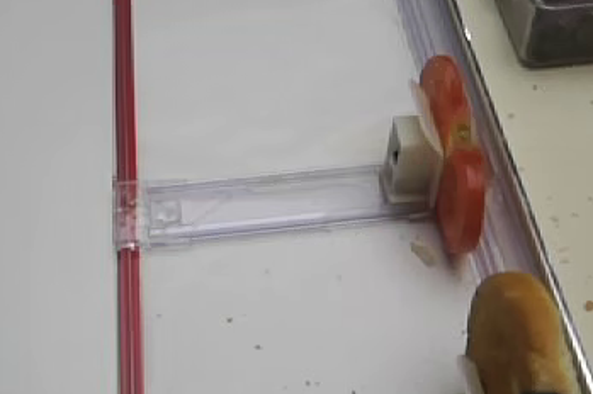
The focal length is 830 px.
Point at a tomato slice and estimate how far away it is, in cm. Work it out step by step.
Position in the image: (461, 189)
Opposite edges: (460, 148), (460, 253)
Size in the image = 253 - 148 = 105 px
True size ≈ 4.5 cm
Distance from the camera = focal length · true size / size in the image = 830 · 4.5 / 105 = 35.6 cm
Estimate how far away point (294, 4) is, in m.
0.49
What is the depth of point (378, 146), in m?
0.43
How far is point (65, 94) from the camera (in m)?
0.45
